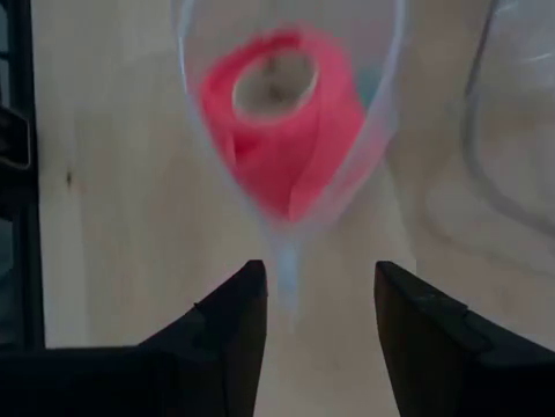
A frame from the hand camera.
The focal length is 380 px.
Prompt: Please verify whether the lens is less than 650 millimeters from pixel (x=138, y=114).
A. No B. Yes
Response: B.

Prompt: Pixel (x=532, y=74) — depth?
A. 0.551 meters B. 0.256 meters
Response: B.

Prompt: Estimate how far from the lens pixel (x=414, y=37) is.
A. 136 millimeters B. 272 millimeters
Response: B.

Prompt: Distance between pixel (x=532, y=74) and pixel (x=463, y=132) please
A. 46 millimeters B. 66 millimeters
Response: B.

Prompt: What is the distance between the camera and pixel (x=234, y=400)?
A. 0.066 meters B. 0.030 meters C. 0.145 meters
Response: A.

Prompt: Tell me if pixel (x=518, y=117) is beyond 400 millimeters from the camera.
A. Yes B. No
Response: B.

